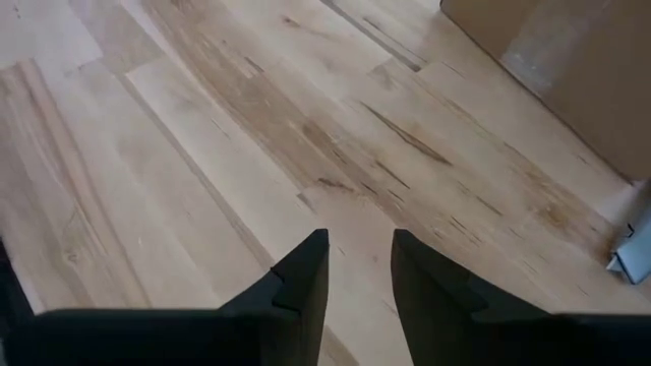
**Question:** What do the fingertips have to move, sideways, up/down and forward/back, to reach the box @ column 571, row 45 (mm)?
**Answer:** right 191 / up 69 / forward 199

